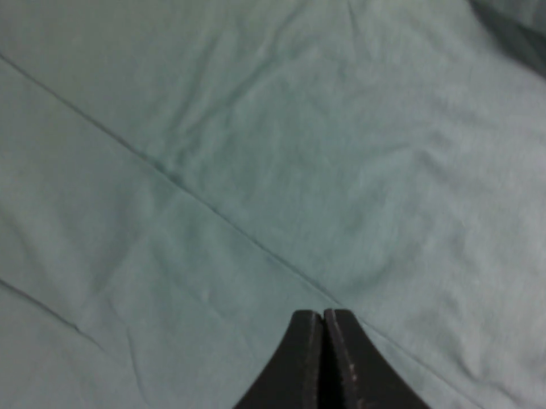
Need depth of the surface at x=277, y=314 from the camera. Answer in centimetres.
30
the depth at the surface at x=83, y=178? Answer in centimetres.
31
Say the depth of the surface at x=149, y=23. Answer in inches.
13
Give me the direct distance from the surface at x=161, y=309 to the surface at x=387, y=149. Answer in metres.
0.16
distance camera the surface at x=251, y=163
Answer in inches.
12
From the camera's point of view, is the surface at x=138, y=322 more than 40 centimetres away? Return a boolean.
false
